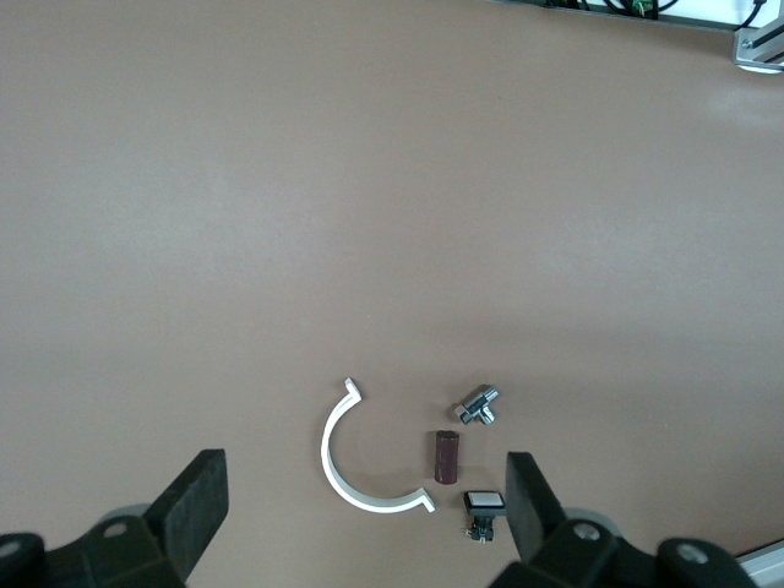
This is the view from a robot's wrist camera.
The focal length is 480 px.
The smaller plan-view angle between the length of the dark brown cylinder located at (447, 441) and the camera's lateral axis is 86°.
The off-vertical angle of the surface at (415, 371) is 90°.
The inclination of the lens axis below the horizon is 85°.
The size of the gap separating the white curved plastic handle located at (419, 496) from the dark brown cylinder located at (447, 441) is 0.8 in.
